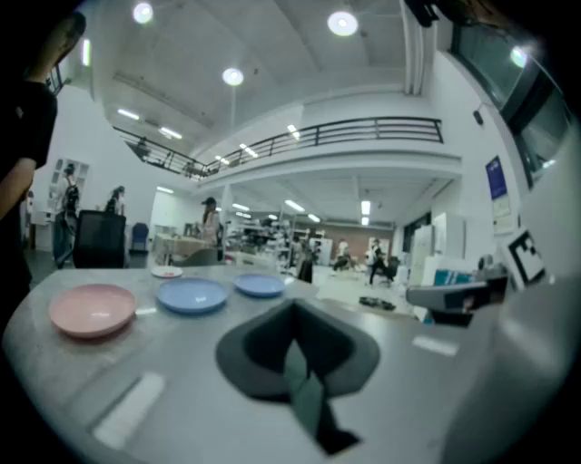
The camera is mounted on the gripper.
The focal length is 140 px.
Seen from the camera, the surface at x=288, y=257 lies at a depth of 3.2 m.
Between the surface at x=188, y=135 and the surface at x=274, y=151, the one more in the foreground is the surface at x=274, y=151.
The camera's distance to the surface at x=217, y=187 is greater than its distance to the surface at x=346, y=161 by 2.0 m.
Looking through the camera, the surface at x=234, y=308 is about 0.4 m away.
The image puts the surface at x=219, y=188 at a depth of 4.3 m.
